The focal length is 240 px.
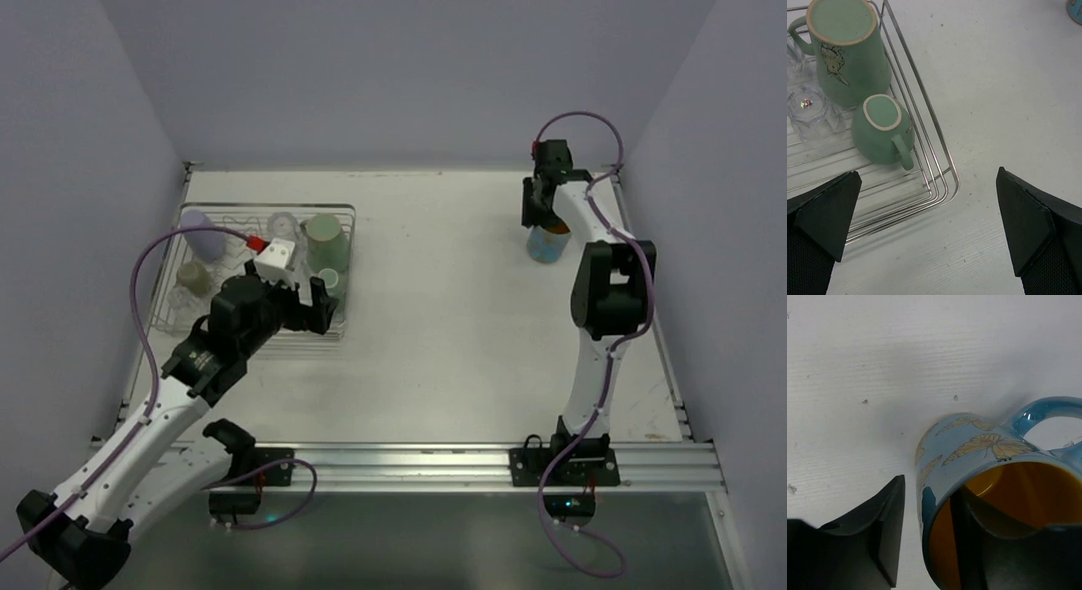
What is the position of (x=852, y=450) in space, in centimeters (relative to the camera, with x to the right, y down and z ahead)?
(-7.1, 0.7, 20.7)

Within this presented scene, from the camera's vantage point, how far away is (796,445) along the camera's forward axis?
200 mm

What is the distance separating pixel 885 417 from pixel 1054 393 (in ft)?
0.49

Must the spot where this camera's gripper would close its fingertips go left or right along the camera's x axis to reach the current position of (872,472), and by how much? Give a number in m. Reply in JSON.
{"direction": "left", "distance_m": 0.051}

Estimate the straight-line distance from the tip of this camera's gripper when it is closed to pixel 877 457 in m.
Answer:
0.08

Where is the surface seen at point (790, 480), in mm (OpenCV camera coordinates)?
(-126, 34, 207)

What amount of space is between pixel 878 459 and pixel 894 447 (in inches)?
0.72

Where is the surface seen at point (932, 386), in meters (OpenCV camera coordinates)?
(-0.001, -0.046, 0.201)

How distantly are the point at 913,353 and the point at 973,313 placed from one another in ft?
0.18

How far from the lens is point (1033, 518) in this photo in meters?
0.16

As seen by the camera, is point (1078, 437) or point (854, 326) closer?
point (854, 326)

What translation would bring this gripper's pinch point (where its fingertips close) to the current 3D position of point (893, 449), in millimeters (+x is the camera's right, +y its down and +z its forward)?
(-31, -14, 63)

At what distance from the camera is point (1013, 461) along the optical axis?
0.10 meters

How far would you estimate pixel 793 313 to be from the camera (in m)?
0.17

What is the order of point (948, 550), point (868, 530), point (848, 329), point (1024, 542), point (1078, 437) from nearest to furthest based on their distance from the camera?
point (1024, 542) → point (868, 530) → point (948, 550) → point (848, 329) → point (1078, 437)

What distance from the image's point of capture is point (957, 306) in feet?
0.61

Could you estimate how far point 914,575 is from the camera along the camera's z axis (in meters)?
0.26

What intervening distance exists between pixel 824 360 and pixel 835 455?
0.08 meters

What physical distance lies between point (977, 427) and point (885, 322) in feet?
0.35

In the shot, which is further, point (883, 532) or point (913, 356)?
point (913, 356)

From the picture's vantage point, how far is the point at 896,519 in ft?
0.33

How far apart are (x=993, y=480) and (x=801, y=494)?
172 millimetres

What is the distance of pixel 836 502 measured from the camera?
0.22m

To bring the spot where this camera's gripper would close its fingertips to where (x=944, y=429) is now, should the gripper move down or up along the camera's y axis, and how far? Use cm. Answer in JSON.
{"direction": "up", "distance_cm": 3.0}

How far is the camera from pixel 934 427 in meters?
0.20

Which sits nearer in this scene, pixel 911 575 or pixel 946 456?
pixel 946 456

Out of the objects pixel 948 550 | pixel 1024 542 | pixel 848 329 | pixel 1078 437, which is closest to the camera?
pixel 1024 542
